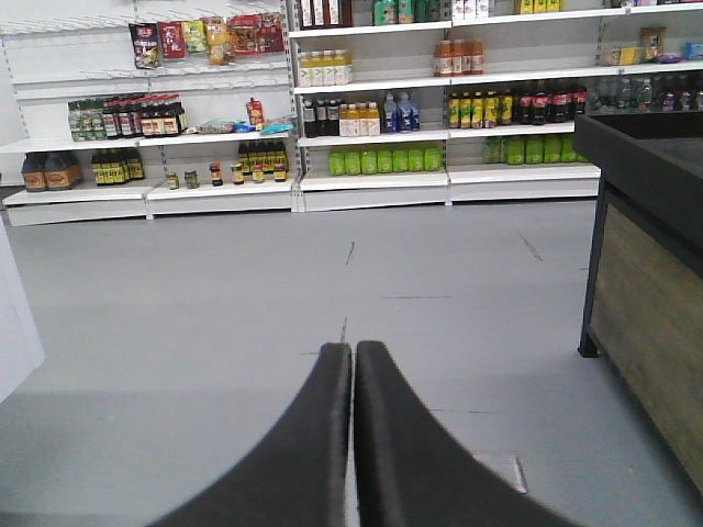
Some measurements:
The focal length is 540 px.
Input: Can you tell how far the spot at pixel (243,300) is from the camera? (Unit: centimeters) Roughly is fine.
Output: 223 centimeters
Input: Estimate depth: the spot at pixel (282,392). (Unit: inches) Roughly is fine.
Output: 65 inches
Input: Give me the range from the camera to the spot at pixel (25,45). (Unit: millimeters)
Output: 3330 millimeters
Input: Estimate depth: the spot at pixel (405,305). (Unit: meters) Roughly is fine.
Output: 2.09 meters
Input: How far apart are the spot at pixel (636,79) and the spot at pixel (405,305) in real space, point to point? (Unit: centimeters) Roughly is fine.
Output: 203 centimeters
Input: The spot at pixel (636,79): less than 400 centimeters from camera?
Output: yep
